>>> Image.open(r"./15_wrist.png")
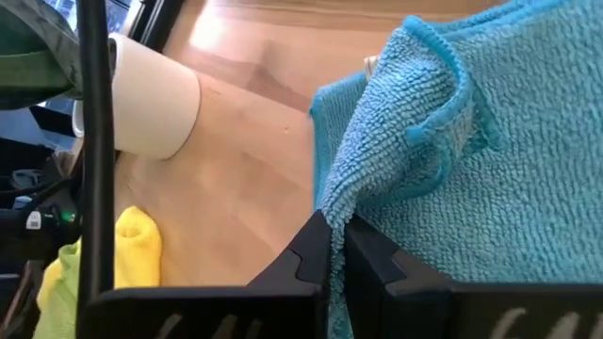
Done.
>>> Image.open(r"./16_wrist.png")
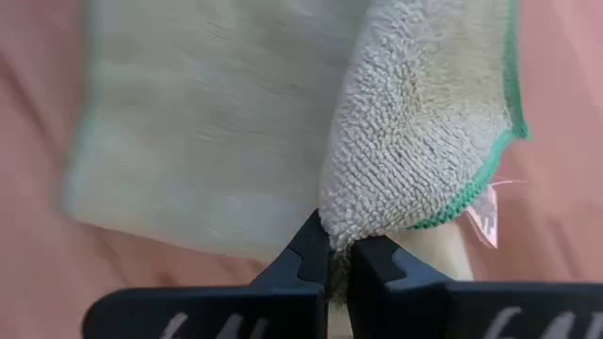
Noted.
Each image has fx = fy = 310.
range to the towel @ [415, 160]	9.4 cm
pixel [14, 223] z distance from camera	22.6 cm
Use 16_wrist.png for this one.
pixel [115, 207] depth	21.2 cm
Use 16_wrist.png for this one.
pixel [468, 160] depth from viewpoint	10.3 cm
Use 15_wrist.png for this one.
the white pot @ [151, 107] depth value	26.4 cm
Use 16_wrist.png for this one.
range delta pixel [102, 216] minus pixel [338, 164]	12.4 cm
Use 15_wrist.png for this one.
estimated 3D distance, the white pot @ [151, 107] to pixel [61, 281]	16.0 cm
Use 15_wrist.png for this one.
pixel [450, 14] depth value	15.9 cm
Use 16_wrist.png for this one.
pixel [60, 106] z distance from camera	20.7 cm
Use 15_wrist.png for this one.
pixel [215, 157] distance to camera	25.4 cm
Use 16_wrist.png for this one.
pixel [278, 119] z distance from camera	18.7 cm
